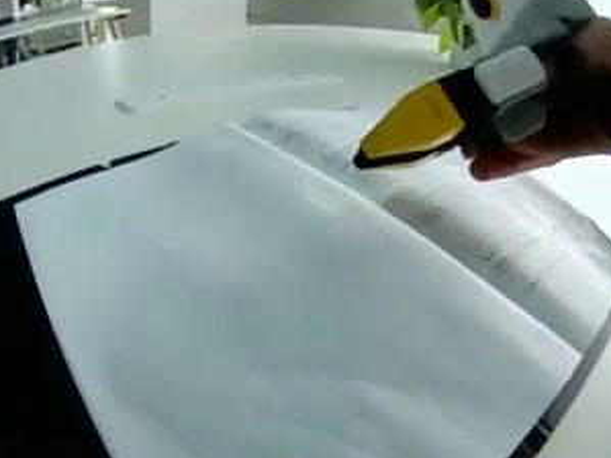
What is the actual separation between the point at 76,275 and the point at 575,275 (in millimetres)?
280

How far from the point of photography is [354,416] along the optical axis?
0.463ft

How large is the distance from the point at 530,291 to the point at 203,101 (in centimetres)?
36.7

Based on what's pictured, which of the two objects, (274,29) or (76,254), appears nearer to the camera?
(76,254)

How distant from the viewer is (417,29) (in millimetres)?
2527

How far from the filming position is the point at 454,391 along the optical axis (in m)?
0.153

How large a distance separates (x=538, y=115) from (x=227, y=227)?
0.177m

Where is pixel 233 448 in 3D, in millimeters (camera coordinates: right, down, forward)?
(-23, 71, 127)

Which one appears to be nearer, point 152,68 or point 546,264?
point 546,264

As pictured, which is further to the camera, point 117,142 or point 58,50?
point 58,50

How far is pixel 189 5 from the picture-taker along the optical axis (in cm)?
251.1

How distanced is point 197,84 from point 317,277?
38.4cm

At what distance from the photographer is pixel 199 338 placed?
0.166 meters

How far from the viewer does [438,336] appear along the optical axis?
0.176 meters

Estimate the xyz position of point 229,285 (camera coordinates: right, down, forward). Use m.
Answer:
(-0.034, 0.025, 0.194)

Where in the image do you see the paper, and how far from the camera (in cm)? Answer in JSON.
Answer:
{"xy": [278, 338], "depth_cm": 16.9}

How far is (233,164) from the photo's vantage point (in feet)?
0.950

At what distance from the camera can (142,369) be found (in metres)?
0.151
